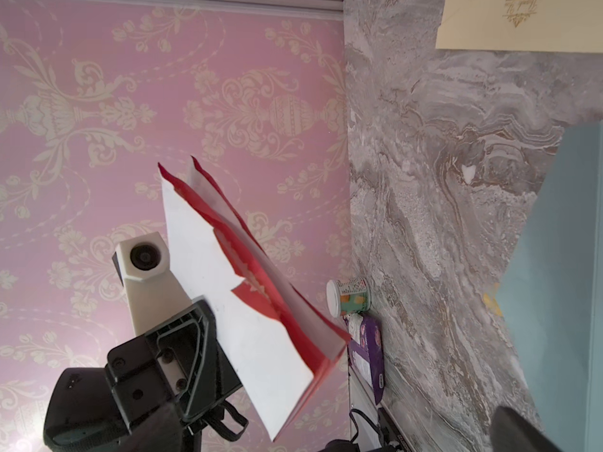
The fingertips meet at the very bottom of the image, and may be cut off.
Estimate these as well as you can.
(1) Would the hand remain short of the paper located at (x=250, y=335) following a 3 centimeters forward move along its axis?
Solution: yep
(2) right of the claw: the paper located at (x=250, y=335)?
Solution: nope
